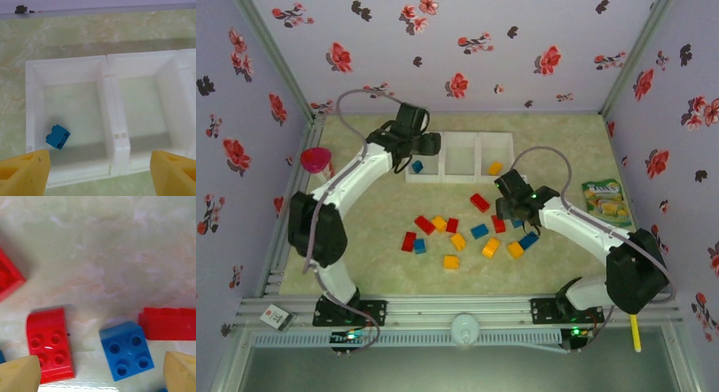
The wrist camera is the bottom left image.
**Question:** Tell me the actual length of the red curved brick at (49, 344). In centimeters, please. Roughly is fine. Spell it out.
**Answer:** Six centimetres

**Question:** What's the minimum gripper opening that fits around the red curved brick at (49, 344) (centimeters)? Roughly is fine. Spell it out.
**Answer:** Three centimetres

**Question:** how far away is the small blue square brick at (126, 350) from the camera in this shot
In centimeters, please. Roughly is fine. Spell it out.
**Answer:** Fourteen centimetres

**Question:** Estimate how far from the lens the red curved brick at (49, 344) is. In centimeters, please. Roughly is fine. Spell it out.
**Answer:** Sixteen centimetres

